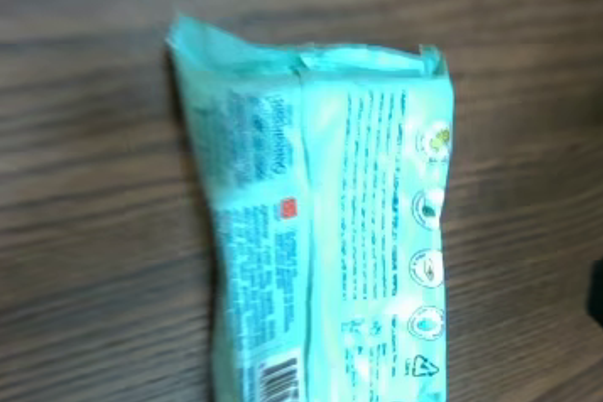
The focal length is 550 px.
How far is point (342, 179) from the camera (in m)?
0.151
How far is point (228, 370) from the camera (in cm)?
15.7
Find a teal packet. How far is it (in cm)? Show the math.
Position in the image: (320, 120)
Opposite edges: (217, 238), (440, 213)
Span in the image = sqrt((440 - 217)**2 + (238 - 213)**2) = 224 px
Real span ~ 6.3 cm
Depth = focal length * real span / span in the image = 550 * 6.3 / 224 = 15.5 cm
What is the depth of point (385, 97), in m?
0.145
